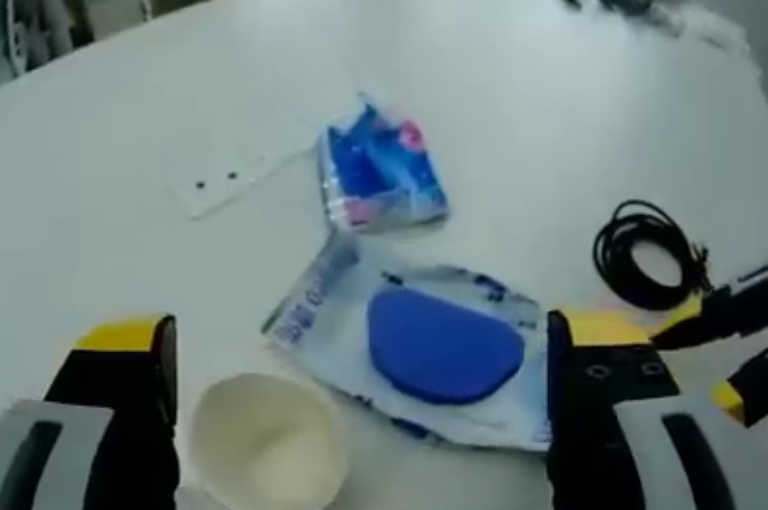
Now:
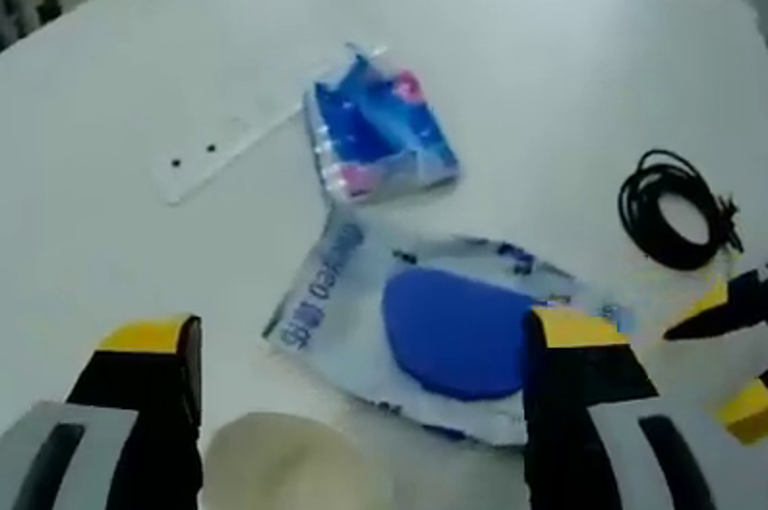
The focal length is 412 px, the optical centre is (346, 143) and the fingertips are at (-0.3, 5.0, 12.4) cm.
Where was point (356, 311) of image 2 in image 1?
[344, 319]
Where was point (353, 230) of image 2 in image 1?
[349, 253]
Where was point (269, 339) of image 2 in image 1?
[267, 334]
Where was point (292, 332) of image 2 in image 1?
[287, 329]
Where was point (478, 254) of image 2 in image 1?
[458, 281]
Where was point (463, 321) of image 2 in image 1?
[437, 335]
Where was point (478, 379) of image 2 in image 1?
[449, 385]
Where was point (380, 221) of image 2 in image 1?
[374, 247]
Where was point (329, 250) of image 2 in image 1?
[326, 266]
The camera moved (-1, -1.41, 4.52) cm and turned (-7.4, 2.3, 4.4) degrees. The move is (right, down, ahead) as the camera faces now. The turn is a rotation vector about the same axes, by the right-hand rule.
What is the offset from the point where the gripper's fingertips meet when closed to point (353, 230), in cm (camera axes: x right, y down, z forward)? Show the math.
Same point in image 1: (349, 253)
Lens distortion: small
Corrected for the turn = (349, 253) rotated by (7.4, -2.3, -4.4) degrees = (339, 198)
Disparity in y = 198 - 230 = -32 px
Pixels from centre = 198 - 143 = 55 px
Depth = (focal length · move down - pixels from centre · move ahead) / disparity = (412 · (-1.41) - 55 · 4.52) / (-32) = (-580.92 - 248.6) / (-32) = -829.52 / (-32) = 25.9 cm
Right of the camera = (x - centre x) · depth / focal length = (353 - 346) · 25.9 / 412 = 0.4 cm
Down from the camera = (y - centre y) · depth / focal length = (230 - 143) · 25.9 / 412 = 5.5 cm
Offset = (right, down, depth) - fingertips = (0.4, 5.5, 25.9) - (-0.3, 5.0, 12.4) = (0.7, 0.5, 13.5) cm
Would closing now pinch that exact spot? no
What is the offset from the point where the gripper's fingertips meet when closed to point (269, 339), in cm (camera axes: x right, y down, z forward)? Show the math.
Same point in image 1: (267, 334)
Lens distortion: significant, but it mostly cancels in the depth
Corrected for the turn = (267, 334) rotated by (7.4, -2.3, -4.4) degrees = (266, 280)
Disparity in y = 280 - 339 = -59 px
Pixels from centre = 280 - 143 = 137 px
Depth = (focal length · move down - pixels from centre · move ahead) / disparity = (412 · (-1.41) - 137 · 4.52) / (-59) = (-580.92 - 619.24) / (-59) = -1200.16 / (-59) = 20.3 cm
Right of the camera ≈ -4.2 cm
Down from the camera ≈ 10.6 cm
Offset = (right, down, depth) - fingertips = (-4.2, 10.6, 20.3) - (-0.3, 5.0, 12.4) = (-3.9, 5.6, 7.9) cm
Would closing now pinch that exact spot? no
